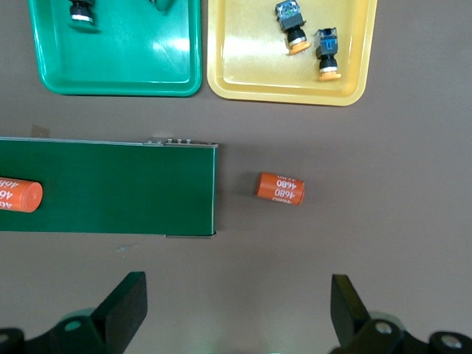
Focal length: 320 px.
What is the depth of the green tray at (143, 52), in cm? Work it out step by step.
Actual size ~ 25.0 cm
Edge pixels: (33, 33), (199, 33)
Size in the image = 199 - 33 = 166 px
Depth = focal length * actual size / size in the image = 320 * 25.0 / 166 = 48.2 cm
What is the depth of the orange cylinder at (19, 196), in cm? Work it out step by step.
Actual size ~ 4.6 cm
Edge pixels: (17, 211), (22, 180)
Size in the image = sqrt((22 - 17)**2 + (211 - 180)**2) = 31 px
Depth = focal length * actual size / size in the image = 320 * 4.6 / 31 = 47.5 cm
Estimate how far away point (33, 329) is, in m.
0.628
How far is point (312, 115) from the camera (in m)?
0.561
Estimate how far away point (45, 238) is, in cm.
58.2
